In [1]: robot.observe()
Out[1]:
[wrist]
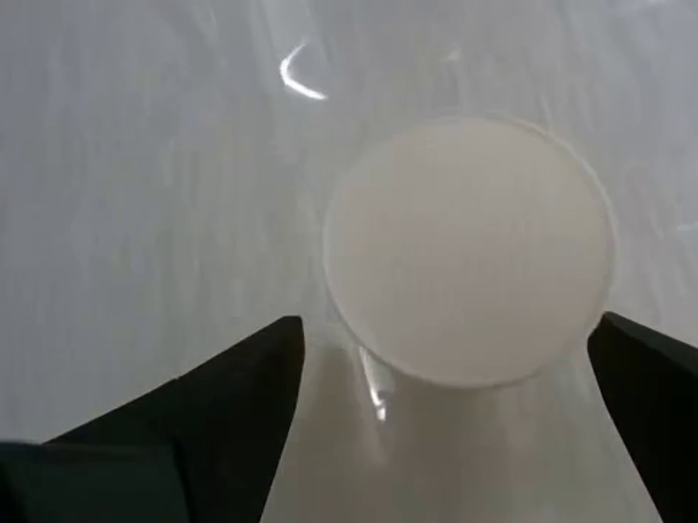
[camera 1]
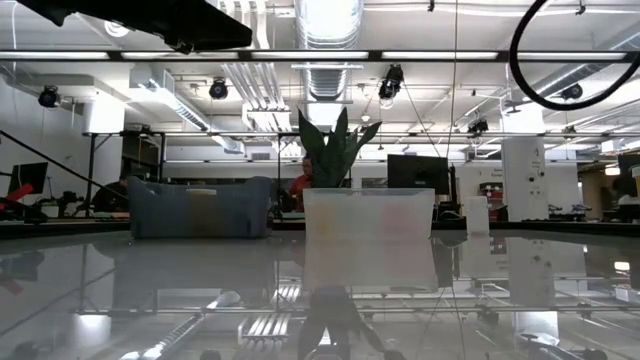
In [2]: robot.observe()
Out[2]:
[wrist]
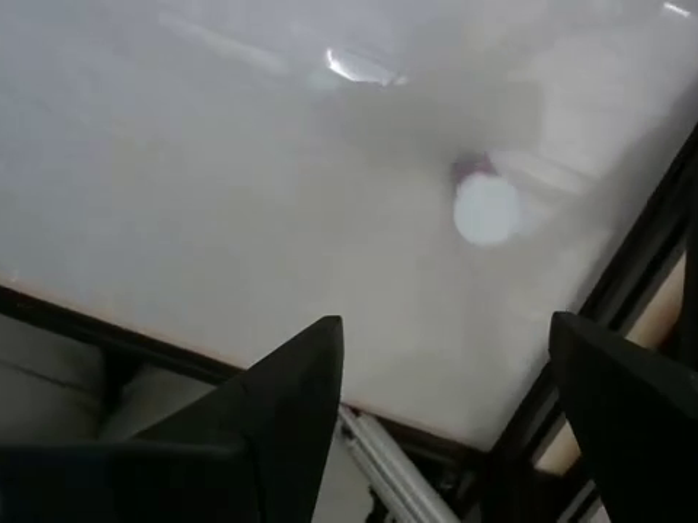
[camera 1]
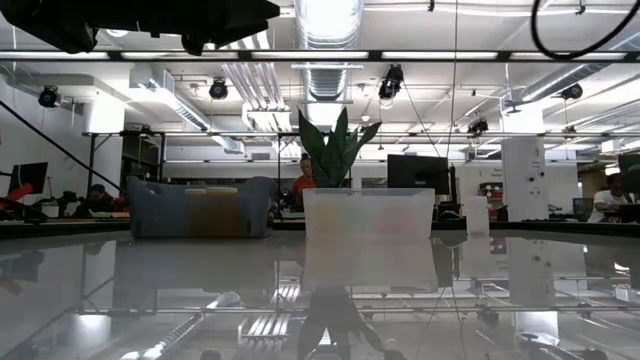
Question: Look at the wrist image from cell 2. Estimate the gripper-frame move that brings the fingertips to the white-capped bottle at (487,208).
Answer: Right by 1.8cm, up by 1.1cm and forward by 7.8cm.

